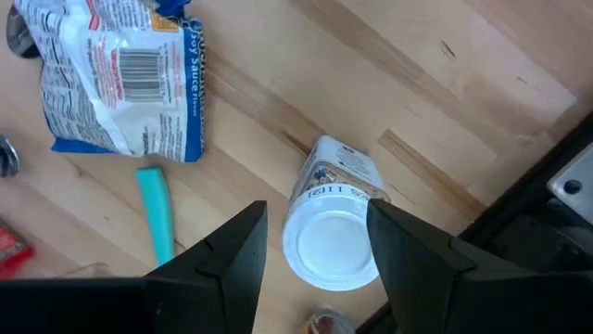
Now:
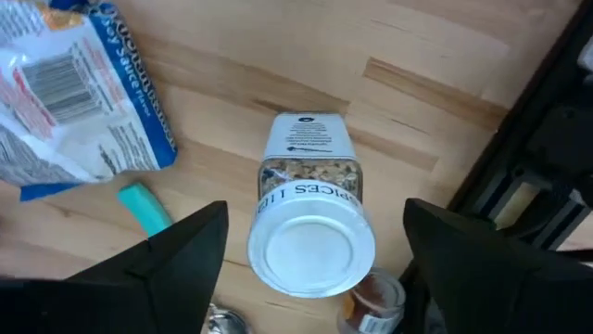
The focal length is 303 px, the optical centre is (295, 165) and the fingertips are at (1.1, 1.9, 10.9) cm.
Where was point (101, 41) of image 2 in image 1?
[184, 48]
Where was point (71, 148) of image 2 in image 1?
[124, 121]
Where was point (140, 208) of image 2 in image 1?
[151, 189]
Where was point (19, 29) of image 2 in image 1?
[131, 21]
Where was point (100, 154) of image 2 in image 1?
[143, 133]
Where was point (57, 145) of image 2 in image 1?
[116, 115]
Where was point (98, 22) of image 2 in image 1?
[188, 34]
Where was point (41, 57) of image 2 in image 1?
[136, 47]
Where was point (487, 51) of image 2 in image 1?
[480, 154]
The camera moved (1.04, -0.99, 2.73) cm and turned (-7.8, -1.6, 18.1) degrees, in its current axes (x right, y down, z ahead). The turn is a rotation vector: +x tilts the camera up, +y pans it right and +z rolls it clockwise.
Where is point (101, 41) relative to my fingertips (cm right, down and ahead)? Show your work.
Match in image 1: (184, 48)
Lens distortion: small
With the camera's turn undone = (184, 48) rotated by (7.8, 1.6, -18.1) degrees = (149, 42)
Shift in x = 149 − 101 = 48 px
Pixels from centre = 149 − 295 = -146 px
Depth = (focal length × move right − pixels from centre × move ahead) ÷ shift = (303 × 1.04 − (-146) × 2.73) ÷ 48 = (315.12 − (-398.58)) ÷ 48 = 713.7 ÷ 48 = 14.9 cm
Right of the camera ≈ -9.7 cm
Down from the camera ≈ -6.2 cm
Offset = (right, down, depth) − fingertips = (-9.7, -6.2, 14.9) − (1.1, 1.9, 10.9) = (-10.8, -8.1, 4.0) cm
Between the fingers? no
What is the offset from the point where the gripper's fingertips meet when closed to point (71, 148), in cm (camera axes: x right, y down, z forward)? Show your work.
Match in image 1: (124, 121)
Lens distortion: small
With the camera's turn undone = (124, 121) rotated by (7.8, 1.6, -18.1) degrees = (121, 134)
Shift in x = 121 − 71 = 50 px
Pixels from centre = 121 − 295 = -174 px
Depth = (focal length × move right − pixels from centre × move ahead) ÷ shift = (303 × 1.04 − (-174) × 2.73) ÷ 50 = (315.12 − (-475.02)) ÷ 50 = 790.14 ÷ 50 = 15.8 cm
Right of the camera = (x − centre x) × depth ÷ focal length = (71 − 295) × 15.8 ÷ 303 = -11.7 cm
Down from the camera = (y − centre y) × depth ÷ focal length = (148 − 165) × 15.8 ÷ 303 = -0.9 cm
Offset = (right, down, depth) − fingertips = (-11.7, -0.9, 15.8) − (1.1, 1.9, 10.9) = (-12.8, -2.8, 4.9) cm
Between the fingers? no
